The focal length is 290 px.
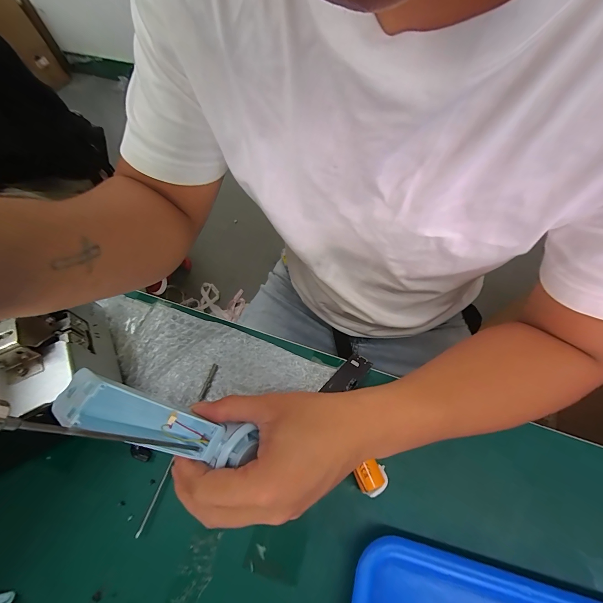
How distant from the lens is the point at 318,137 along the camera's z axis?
23.1 cm

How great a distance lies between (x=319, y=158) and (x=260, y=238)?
103.6 cm

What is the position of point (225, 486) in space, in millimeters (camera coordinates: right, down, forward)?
(-46, 113, 179)

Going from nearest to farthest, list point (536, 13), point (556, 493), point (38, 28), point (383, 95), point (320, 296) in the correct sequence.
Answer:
1. point (536, 13)
2. point (383, 95)
3. point (556, 493)
4. point (320, 296)
5. point (38, 28)

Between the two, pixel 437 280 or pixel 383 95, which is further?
pixel 437 280

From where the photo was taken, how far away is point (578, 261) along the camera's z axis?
0.211 m

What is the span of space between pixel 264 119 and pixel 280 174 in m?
0.049

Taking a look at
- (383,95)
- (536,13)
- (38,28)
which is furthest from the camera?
(38,28)

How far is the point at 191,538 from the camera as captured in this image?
0.794 feet

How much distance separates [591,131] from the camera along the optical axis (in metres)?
0.156

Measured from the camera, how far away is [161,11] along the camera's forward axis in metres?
0.195

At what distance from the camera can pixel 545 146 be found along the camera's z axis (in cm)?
16.8

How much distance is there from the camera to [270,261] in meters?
1.279

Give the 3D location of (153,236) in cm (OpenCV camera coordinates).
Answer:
(-11.6, -5.1, 23.1)

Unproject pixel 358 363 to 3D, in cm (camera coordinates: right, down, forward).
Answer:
(5.8, 6.4, 30.2)

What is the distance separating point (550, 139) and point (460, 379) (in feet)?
0.546

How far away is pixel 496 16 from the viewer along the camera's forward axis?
0.133 meters

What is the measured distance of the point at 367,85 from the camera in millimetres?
174

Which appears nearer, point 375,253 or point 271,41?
point 271,41

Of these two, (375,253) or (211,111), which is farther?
(375,253)

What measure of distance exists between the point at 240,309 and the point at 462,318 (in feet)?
2.718

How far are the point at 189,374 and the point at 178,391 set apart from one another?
0.063 feet

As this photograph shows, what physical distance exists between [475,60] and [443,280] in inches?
8.00
